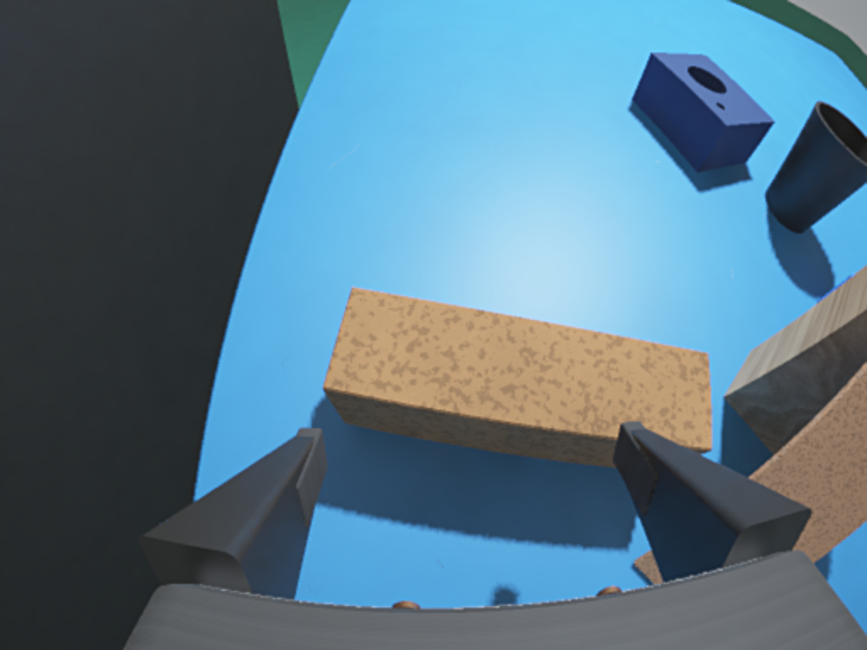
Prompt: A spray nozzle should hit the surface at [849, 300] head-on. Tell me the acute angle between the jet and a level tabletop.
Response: 0°

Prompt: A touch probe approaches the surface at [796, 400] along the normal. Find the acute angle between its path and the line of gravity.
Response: 90°

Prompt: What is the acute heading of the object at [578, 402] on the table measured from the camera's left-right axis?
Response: 10°

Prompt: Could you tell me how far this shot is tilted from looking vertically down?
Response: 26°

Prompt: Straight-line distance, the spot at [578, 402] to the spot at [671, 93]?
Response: 29 cm

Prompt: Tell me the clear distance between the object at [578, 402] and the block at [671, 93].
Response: 20 cm

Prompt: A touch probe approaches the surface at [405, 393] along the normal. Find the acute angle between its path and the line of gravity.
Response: 1°

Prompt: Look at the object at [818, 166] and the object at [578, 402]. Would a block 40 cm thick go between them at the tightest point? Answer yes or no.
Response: No

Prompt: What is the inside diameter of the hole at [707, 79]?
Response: 4 cm

